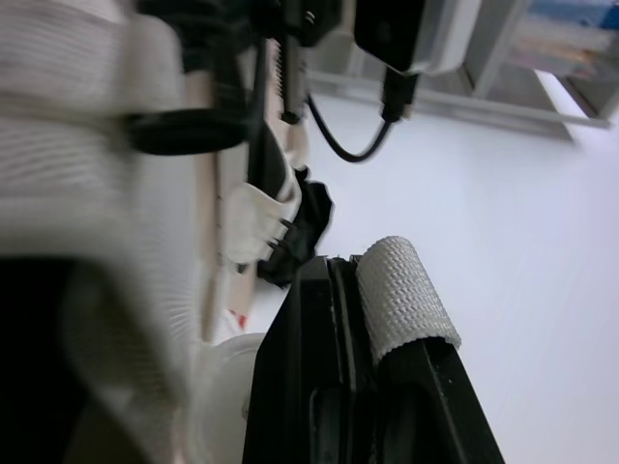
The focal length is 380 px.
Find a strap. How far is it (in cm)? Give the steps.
Pixel: (406, 301)
Edges: (363, 305), (435, 290)
Span in pixels = √((435 - 363)² + (305 - 290)²) = 74 px
True span ≈ 1.3 cm
Distance from the camera = focal length × true span / span in pixels = 380 × 1.3 / 74 = 6.7 cm
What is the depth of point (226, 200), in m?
0.328
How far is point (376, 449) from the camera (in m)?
0.061
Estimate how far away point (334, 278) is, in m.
0.074
